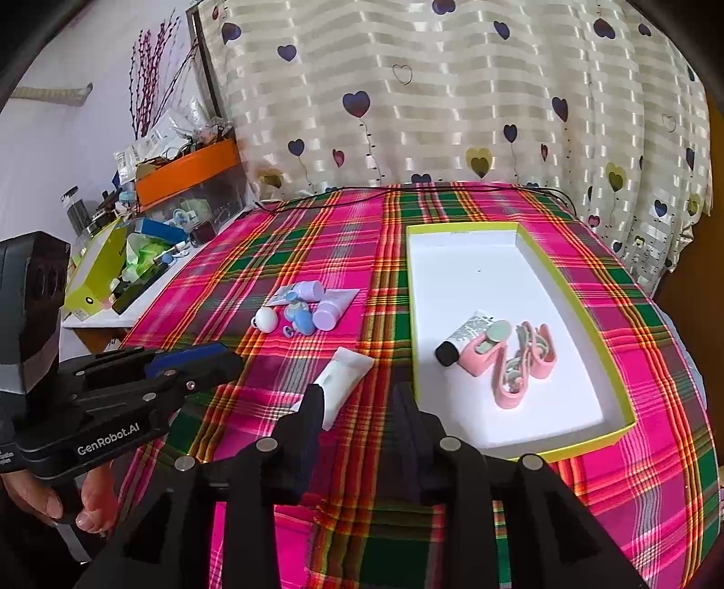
The spot at [525, 300] sits 9.6 inches from the camera.
The distance from the camera to the spot at [516, 232] is 12.1 inches.
Relative to the camera, the spot at [490, 250] sits at a depth of 12.4 inches.
Between the spot at [389, 288] and the spot at [188, 417], the more distant from the lens is the spot at [389, 288].
In the comparison between the spot at [370, 282] and the spot at [217, 240], the closer to the camera is the spot at [370, 282].
From the spot at [188, 417] to the spot at [370, 282] it is 9.5 inches.
The spot at [217, 240] and the spot at [516, 232] sit about 23.0 inches from each other.
